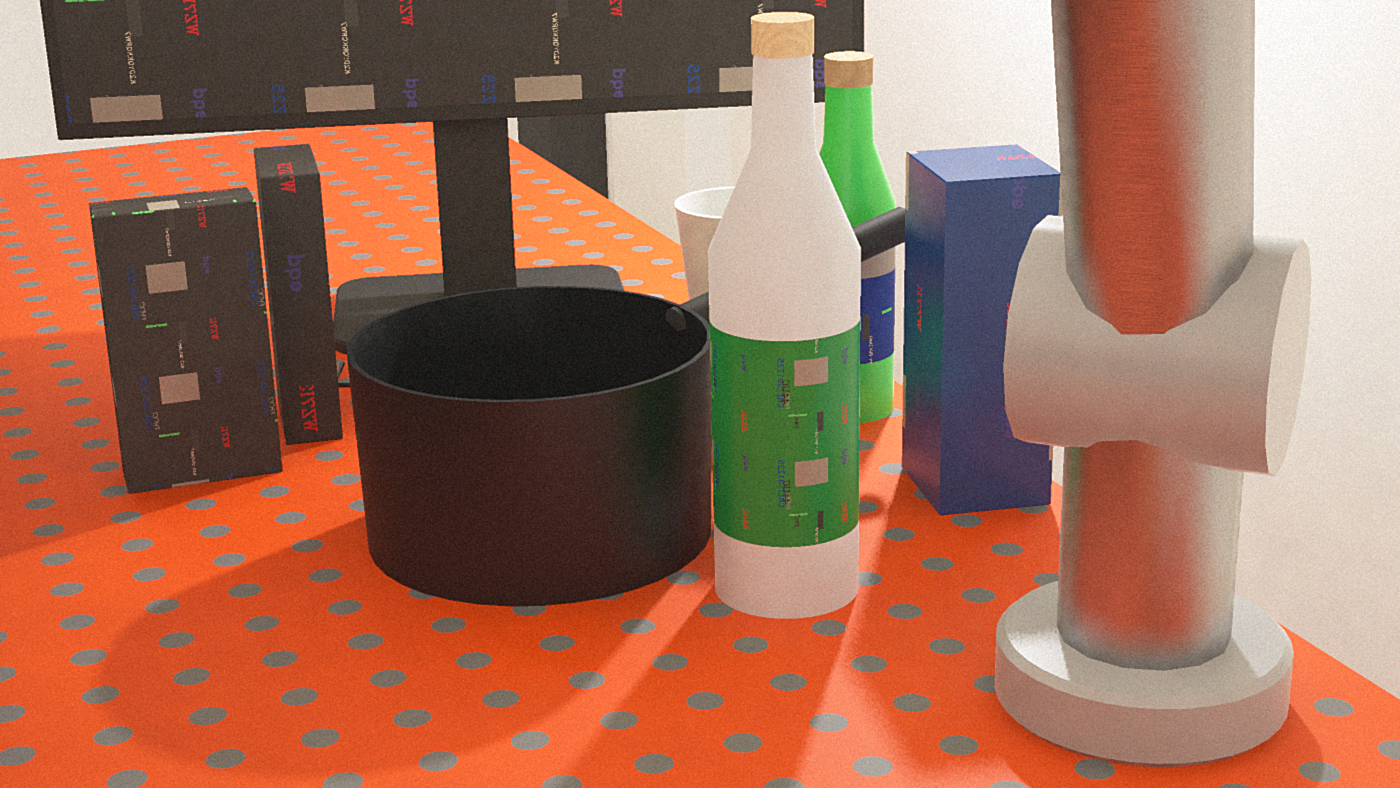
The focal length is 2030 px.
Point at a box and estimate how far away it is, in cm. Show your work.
Location: (187, 337)
Edge pixels: (171, 194), (207, 482)
Size in pixels = √((207 - 171)² + (482 - 194)²) = 290 px
Real size ≈ 17.6 cm
Depth = focal length × real size / size in pixels = 2030 × 17.6 / 290 = 123.2 cm
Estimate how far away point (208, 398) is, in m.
1.216
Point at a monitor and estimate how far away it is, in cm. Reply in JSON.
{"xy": [414, 81], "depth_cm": 147.0}
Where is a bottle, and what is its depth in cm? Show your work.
Location: (785, 355)
Edge pixels: (709, 315), (859, 315)
Size in pixels = 859 - 709 = 150 px
Real size ≈ 7.4 cm
Depth = focal length × real size / size in pixels = 2030 × 7.4 / 150 = 100.1 cm
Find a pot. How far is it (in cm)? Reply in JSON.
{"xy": [544, 461], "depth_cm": 103.4}
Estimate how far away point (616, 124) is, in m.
4.155
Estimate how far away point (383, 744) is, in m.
0.930
